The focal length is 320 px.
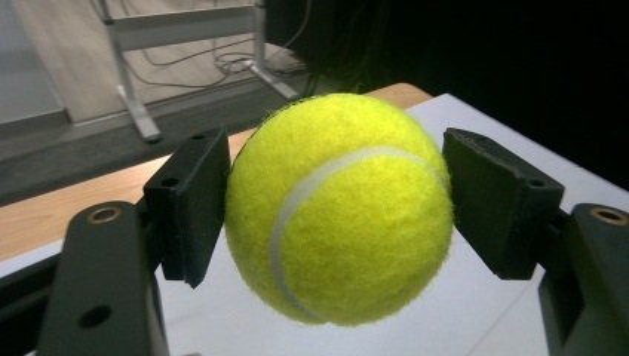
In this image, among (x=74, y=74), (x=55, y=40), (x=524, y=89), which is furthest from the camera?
(x=55, y=40)

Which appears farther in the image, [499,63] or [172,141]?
[172,141]

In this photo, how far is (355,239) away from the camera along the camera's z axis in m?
0.08

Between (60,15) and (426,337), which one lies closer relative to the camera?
(426,337)

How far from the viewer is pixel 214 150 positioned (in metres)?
0.10

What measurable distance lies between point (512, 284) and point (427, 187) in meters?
0.32

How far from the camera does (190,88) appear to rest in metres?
1.86

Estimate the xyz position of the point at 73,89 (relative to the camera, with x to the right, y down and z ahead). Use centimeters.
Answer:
(-128.6, -47.1, 170.9)

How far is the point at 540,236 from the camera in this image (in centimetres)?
7.8

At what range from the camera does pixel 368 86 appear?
1647 mm

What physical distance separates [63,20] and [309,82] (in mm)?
1971

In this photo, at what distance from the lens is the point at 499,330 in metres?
0.29

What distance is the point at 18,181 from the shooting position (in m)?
1.20

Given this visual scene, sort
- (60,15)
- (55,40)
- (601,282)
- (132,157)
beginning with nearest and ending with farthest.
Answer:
(601,282), (132,157), (55,40), (60,15)

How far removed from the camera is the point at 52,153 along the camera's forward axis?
1.33 m

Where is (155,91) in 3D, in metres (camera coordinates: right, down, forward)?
(-0.883, -0.483, 1.788)

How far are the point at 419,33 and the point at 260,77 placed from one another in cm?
101.0

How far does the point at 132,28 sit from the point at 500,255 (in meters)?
1.76

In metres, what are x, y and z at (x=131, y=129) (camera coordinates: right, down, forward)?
(-0.860, -0.226, 1.512)

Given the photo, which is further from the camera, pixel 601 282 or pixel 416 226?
pixel 416 226

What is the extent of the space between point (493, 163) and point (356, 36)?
1.78 m

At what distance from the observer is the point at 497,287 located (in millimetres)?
321

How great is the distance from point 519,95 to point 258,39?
1.40 metres
